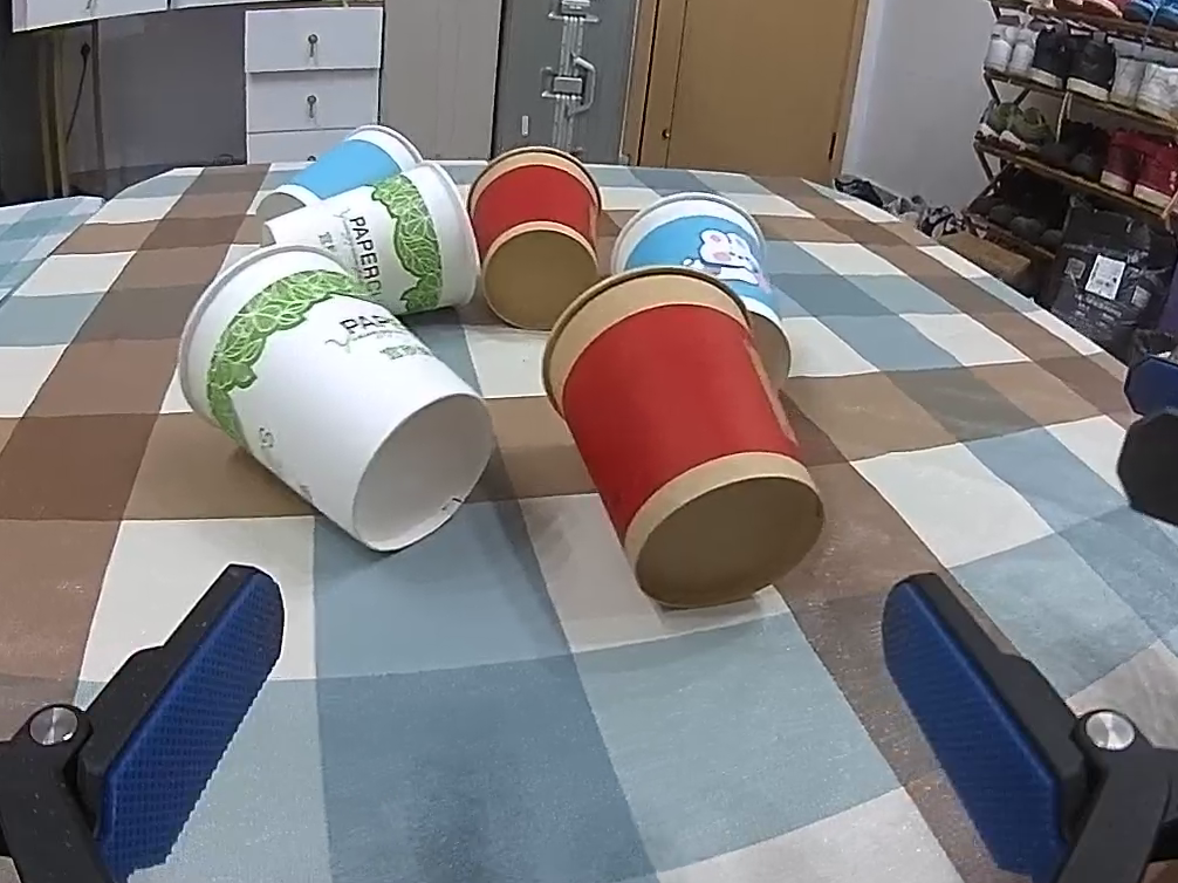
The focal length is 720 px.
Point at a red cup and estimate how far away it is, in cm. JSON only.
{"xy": [683, 438], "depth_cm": 18.5}
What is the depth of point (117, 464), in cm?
22.6
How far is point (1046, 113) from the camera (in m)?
1.764
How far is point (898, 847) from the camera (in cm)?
13.3
